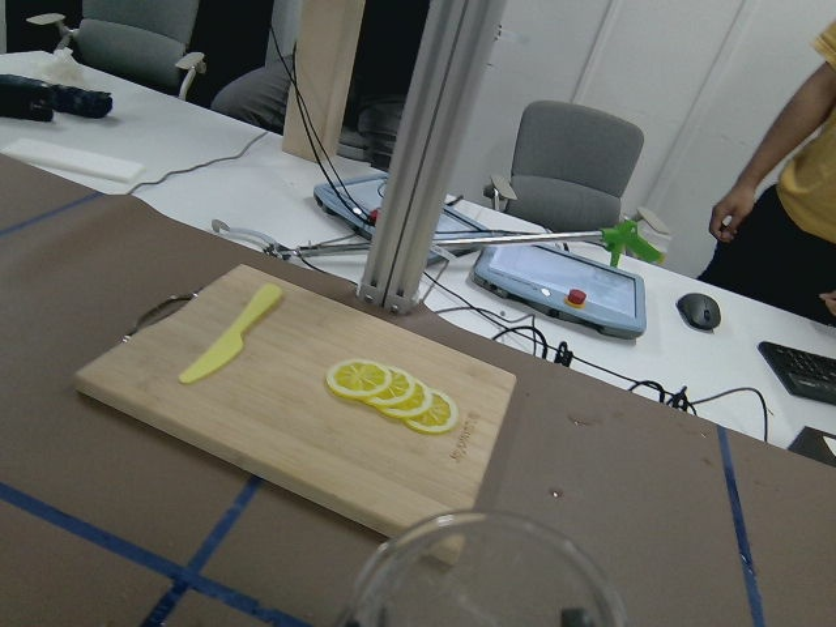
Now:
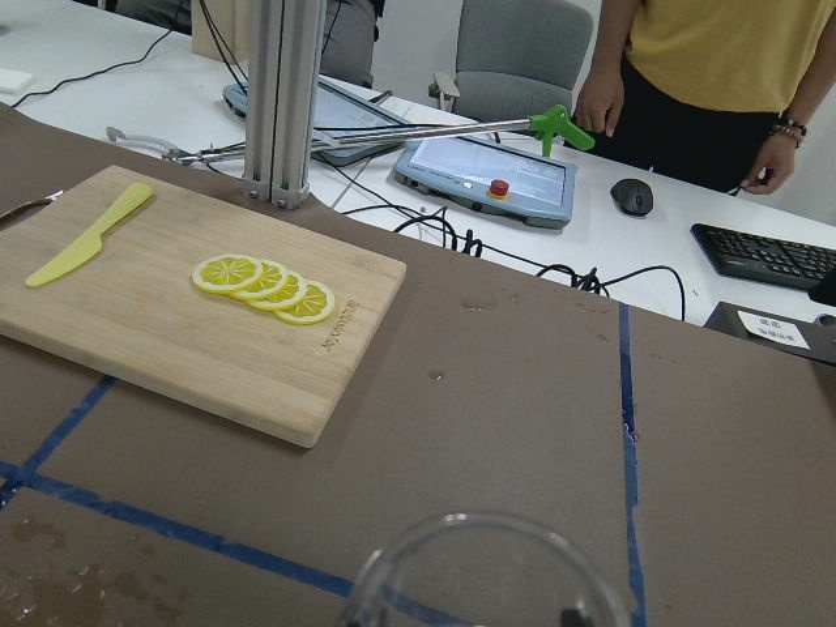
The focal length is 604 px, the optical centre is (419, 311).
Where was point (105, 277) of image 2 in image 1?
[248, 376]
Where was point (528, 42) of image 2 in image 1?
[581, 152]
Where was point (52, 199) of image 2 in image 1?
[194, 295]
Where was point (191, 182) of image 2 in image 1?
[311, 283]
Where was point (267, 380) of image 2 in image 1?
[405, 491]
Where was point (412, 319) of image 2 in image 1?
[524, 432]
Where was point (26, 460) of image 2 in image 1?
[189, 561]
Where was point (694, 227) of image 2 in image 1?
[761, 345]
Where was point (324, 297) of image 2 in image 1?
[447, 407]
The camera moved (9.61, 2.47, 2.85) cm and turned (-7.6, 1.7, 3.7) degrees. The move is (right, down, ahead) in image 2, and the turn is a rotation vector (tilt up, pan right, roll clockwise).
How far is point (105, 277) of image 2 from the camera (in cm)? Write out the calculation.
Match in image 1: (248, 376)
Lens distortion: small
With the camera's turn undone = (248, 376) rotated by (7.6, -1.7, -3.7) degrees = (232, 307)
Parallax in x = 232 − 105 = 127 px
Pixels from centre = 232 − 419 = -187 px
Depth = (focal length × move right − pixels from centre × move ahead) / parallax = (604 × 9.61 − (-187) × 2.85) / 127 = (5804.44 − (-532.95)) / 127 = 6337.39 / 127 = 49.9 cm
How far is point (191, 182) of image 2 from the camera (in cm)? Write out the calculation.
Match in image 1: (311, 283)
Lens distortion: small
With the camera's turn undone = (311, 283) rotated by (7.6, -1.7, -3.7) degrees = (286, 209)
Parallax in x = 286 − 191 = 95 px
Pixels from centre = 286 − 419 = -133 px
Depth = (focal length × move right − pixels from centre × move ahead) / parallax = (604 × 9.61 − (-133) × 2.85) / 95 = (5804.44 − (-379.05)) / 95 = 6183.49 / 95 = 65.1 cm
